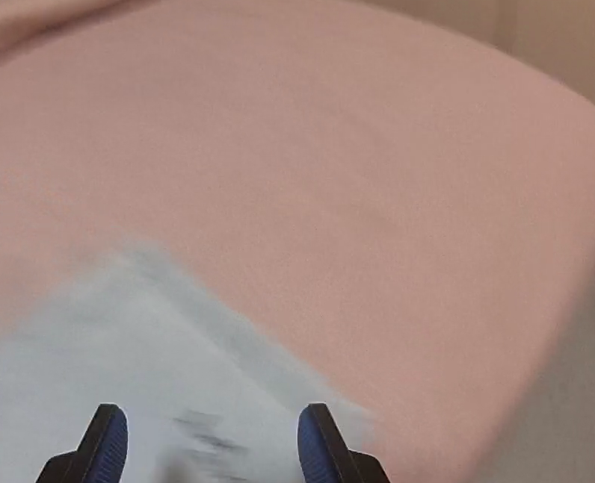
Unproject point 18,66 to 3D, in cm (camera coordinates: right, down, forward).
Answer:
(-30.9, -21.4, 44.0)

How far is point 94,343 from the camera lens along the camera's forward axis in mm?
177

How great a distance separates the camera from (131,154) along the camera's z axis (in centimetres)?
28.3

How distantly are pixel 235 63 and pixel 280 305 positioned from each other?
0.262m

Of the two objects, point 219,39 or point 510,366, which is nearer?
point 510,366

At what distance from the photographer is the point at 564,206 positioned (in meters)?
0.253

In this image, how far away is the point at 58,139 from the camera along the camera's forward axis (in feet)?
0.995

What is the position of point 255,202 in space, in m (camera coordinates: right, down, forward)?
(-0.022, -0.021, 0.248)

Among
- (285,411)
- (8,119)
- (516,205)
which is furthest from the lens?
(8,119)

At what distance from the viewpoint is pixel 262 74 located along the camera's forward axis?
36.2cm

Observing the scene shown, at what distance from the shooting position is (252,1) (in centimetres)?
50.4

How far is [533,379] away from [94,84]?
0.395 m

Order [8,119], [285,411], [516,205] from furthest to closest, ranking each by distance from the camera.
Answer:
[8,119] > [516,205] > [285,411]

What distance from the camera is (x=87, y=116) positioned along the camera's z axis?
327 mm

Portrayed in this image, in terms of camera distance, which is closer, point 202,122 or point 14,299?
point 14,299

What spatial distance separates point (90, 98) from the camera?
1.150 feet

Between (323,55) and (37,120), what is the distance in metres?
0.247

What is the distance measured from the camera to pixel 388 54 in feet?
1.277

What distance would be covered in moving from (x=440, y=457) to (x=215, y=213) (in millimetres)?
160

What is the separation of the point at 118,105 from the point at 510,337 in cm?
31.2

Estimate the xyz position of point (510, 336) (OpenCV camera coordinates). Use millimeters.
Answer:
(98, 40, 193)

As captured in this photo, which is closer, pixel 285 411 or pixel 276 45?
pixel 285 411

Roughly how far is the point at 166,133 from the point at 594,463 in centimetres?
78.7
